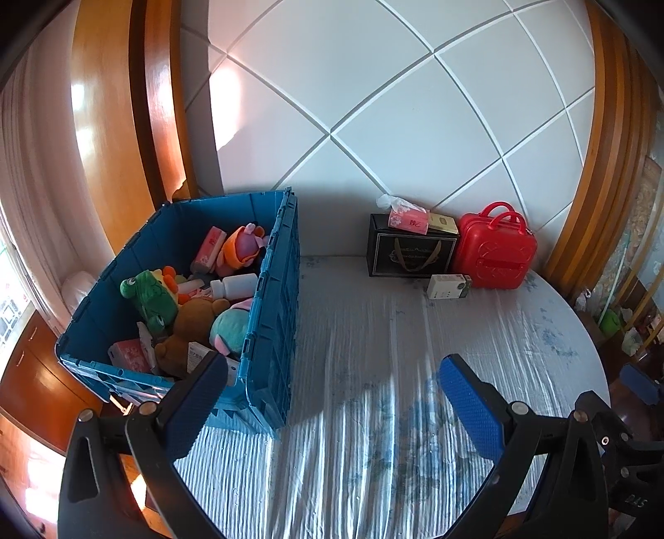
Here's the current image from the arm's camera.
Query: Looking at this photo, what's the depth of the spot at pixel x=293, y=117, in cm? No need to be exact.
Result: ~63 centimetres
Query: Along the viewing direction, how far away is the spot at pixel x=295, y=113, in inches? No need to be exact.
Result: ~24 inches
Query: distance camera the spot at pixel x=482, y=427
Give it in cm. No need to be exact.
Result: ~7 centimetres
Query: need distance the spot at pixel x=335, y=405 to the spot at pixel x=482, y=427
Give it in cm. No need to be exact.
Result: ~50 centimetres
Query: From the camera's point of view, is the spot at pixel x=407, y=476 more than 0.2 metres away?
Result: yes
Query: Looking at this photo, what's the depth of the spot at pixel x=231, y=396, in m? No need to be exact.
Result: ~0.24 metres
